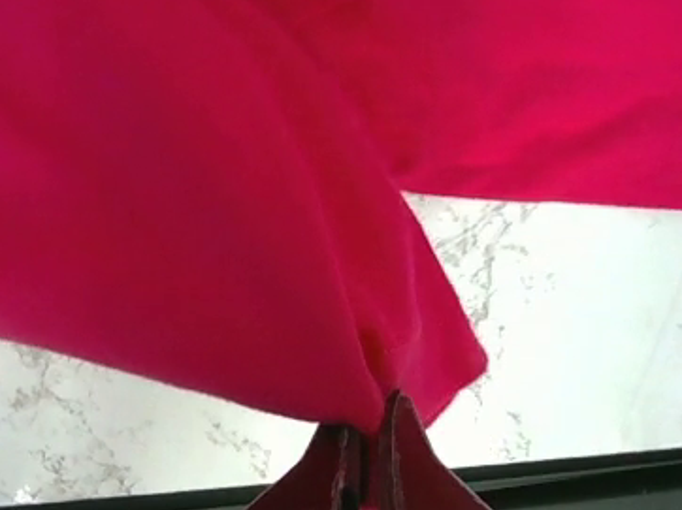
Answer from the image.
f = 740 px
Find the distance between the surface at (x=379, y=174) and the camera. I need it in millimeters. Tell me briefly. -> The camera is 216 mm from the surface at (x=379, y=174).
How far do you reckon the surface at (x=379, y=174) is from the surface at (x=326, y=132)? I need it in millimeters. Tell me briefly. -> Straight line: 19 mm.
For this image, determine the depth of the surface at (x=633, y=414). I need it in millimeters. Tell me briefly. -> 348 mm or so.
